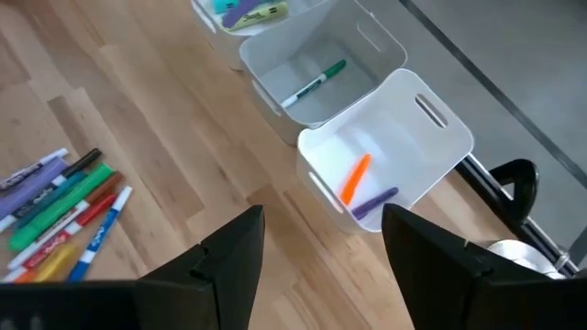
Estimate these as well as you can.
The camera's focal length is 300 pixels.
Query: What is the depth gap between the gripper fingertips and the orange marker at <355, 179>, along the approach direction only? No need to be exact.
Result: Around 27 cm.
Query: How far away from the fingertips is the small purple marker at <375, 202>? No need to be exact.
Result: Around 30 cm.
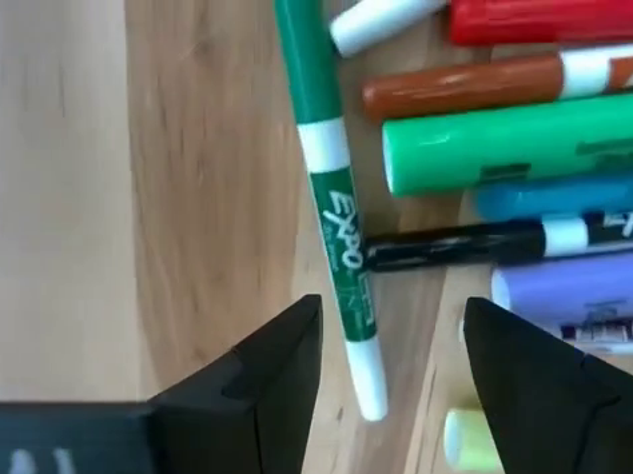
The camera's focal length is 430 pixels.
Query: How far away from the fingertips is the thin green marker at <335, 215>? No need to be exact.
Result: Around 3 cm.
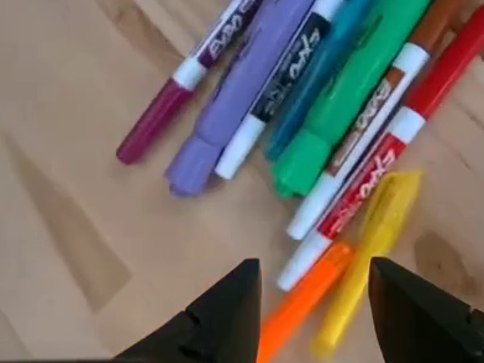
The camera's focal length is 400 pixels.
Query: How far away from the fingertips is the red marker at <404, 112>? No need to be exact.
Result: Around 8 cm.
